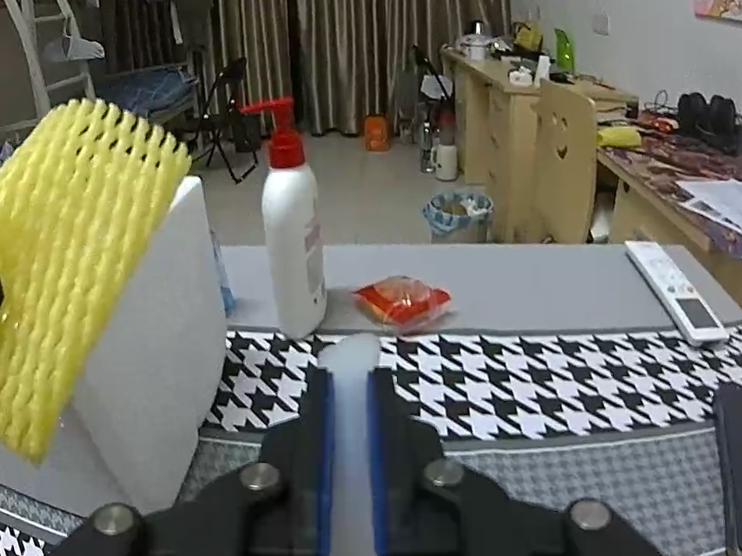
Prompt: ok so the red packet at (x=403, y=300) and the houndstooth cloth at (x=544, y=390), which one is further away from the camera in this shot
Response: The red packet is further.

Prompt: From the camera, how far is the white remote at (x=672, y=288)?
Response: It's roughly 40.8cm from the lens.

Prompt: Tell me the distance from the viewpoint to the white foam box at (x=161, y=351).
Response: 26.0cm.

